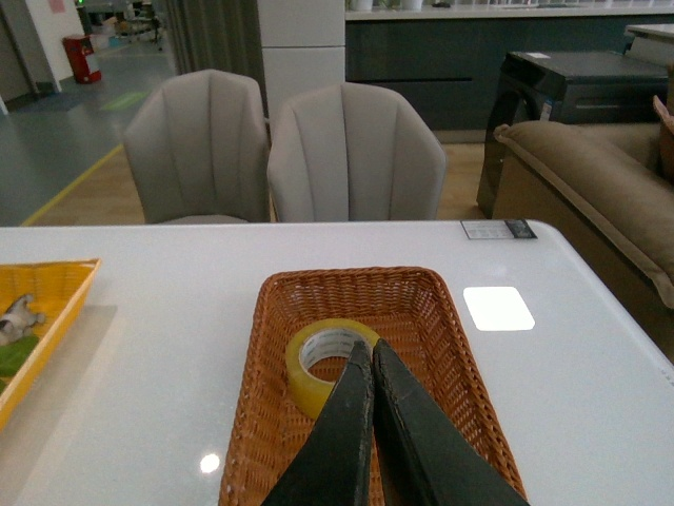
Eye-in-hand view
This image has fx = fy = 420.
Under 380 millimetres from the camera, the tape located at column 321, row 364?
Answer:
no
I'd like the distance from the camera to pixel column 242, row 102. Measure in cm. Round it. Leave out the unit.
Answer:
129
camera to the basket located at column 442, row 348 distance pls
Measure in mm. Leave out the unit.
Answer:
496
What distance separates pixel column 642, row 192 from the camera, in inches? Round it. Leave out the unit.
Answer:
41
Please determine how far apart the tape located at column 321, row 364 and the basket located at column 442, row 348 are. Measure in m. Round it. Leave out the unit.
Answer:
0.15
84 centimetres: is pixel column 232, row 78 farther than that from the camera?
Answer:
yes
